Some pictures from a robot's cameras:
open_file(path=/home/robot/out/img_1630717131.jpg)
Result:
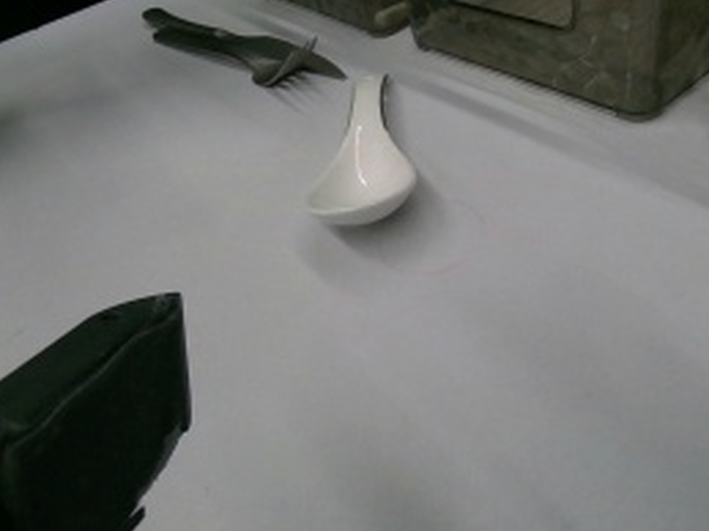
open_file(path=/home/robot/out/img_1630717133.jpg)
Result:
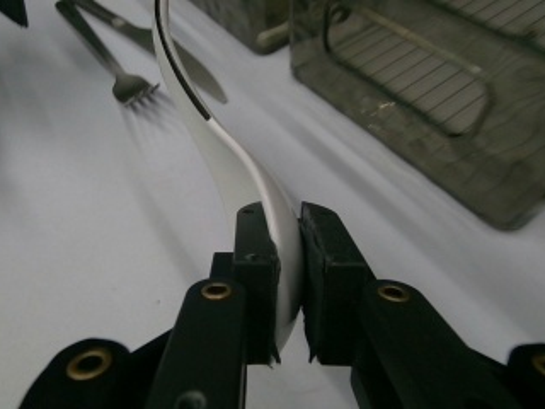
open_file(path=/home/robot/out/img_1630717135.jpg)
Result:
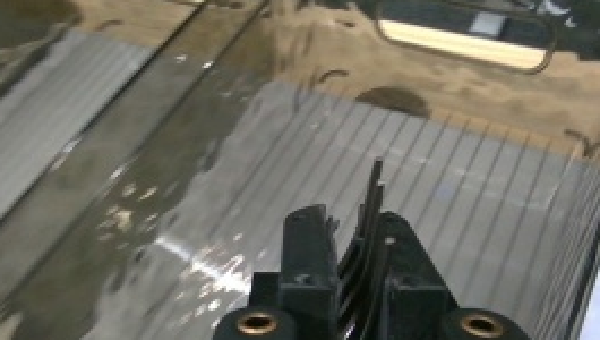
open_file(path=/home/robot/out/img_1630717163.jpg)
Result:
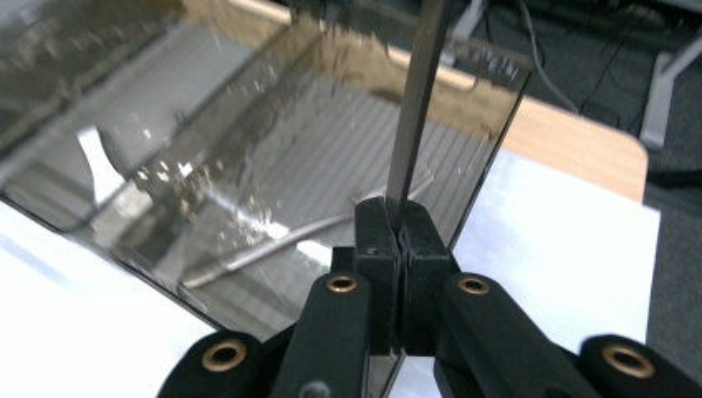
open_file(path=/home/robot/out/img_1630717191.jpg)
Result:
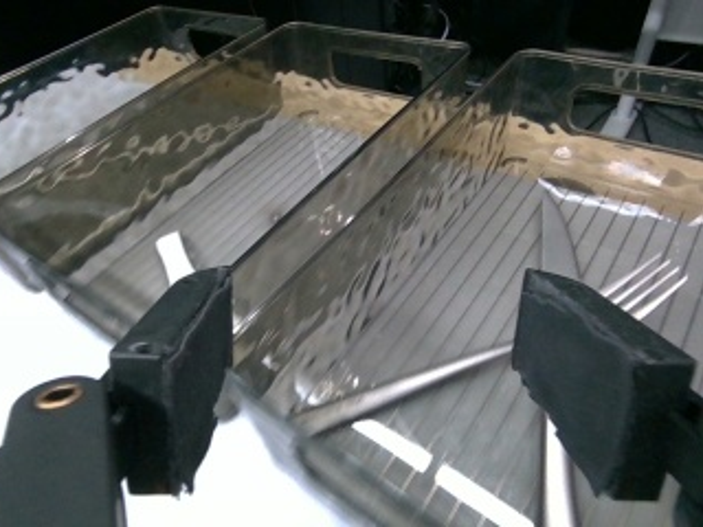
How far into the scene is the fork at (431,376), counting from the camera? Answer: about 22.7 cm
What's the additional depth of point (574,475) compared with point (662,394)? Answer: about 12.1 cm
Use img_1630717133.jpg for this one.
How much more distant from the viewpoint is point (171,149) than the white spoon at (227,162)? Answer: about 8.6 cm
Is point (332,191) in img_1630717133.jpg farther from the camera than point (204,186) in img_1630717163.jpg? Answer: no
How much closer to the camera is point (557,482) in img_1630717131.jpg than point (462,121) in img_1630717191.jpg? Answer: 11.9 cm
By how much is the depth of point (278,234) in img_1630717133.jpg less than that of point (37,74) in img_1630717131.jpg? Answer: 36.3 cm
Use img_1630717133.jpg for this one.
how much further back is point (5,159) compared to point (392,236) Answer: about 4.2 cm
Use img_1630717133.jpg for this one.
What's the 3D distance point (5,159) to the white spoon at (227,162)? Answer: about 17.1 cm
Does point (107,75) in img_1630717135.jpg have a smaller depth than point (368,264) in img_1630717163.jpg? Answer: no
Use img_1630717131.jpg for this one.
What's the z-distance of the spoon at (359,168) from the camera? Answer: about 24.1 cm
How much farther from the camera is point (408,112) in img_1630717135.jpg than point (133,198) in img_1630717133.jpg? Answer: 8.4 cm
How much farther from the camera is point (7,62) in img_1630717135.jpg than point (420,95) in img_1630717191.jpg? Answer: 5.2 cm
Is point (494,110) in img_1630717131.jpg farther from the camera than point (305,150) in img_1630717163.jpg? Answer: no
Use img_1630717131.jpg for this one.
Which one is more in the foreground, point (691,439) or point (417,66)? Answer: point (691,439)
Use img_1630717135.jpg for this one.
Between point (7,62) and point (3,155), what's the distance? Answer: about 6.6 cm
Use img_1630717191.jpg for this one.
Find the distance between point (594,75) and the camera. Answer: about 27.5 cm
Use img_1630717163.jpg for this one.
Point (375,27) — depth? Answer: about 30.4 cm
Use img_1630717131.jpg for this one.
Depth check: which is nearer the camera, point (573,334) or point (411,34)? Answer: point (573,334)
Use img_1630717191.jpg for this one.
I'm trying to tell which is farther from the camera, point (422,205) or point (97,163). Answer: point (97,163)
